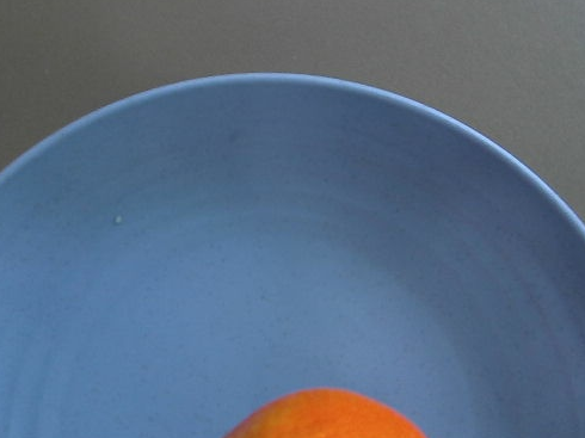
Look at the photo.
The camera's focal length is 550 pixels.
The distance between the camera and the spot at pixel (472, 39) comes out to 8 inches.
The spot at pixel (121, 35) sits 7 inches from the camera.
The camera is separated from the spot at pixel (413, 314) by 7 inches.
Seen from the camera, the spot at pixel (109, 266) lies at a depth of 7 inches.
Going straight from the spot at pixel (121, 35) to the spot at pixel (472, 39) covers 5 inches.
